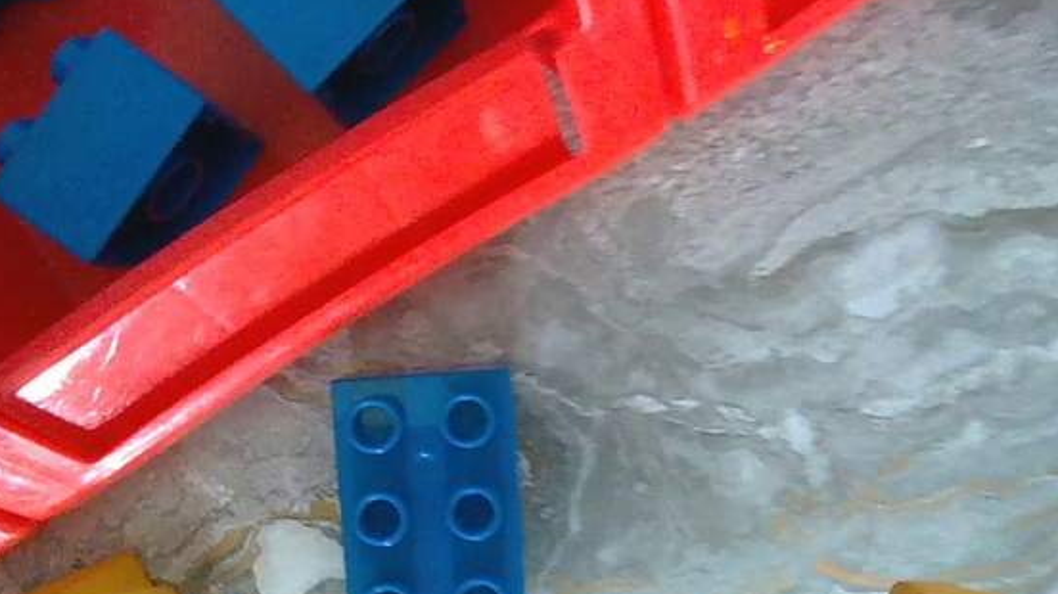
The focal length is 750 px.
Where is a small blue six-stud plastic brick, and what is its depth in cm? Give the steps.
Pixel: (428, 504)
Edges: (342, 513), (520, 500)
Apparent size = √((520 - 342)² + (513 - 500)²) = 178 px
Actual size ≈ 3.1 cm
Distance = focal length × actual size / apparent size = 750 × 3.1 / 178 = 13.1 cm
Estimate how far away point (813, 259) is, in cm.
15.0
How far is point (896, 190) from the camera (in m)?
0.149
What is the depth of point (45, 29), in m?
0.143
